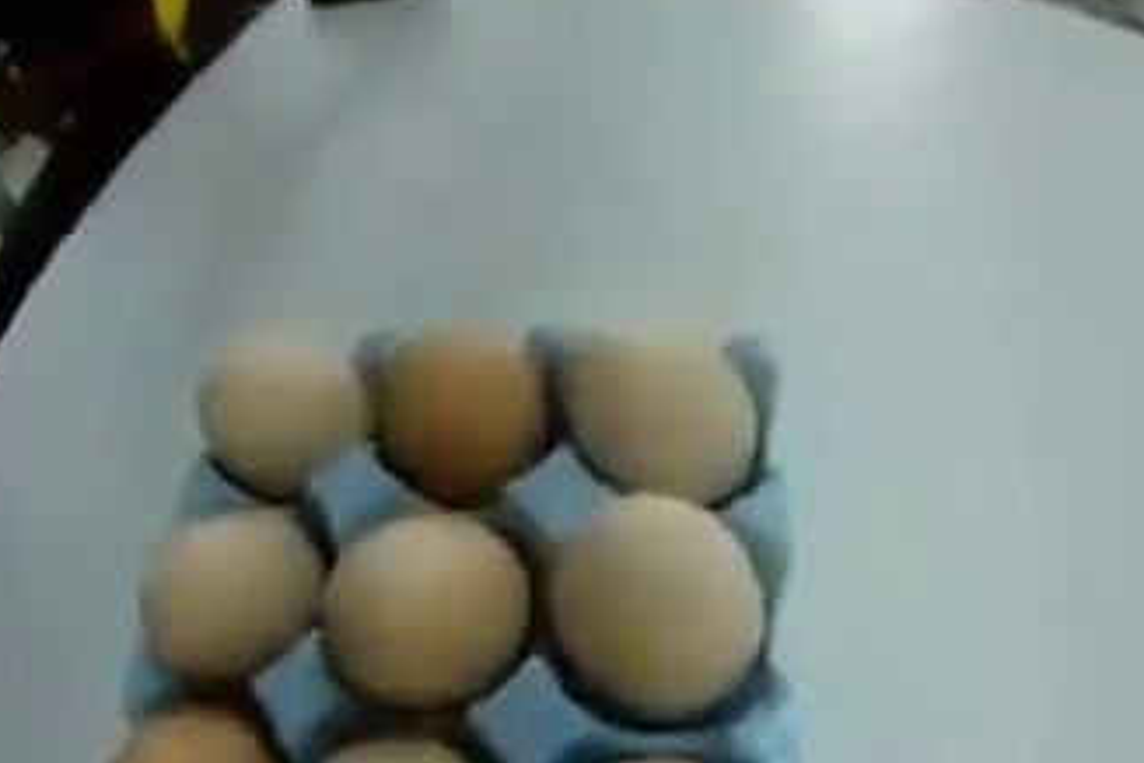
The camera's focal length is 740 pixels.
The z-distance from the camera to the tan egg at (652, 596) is 13 centimeters.
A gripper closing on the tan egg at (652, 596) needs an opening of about 4 centimeters.
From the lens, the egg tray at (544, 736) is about 13 centimeters away.
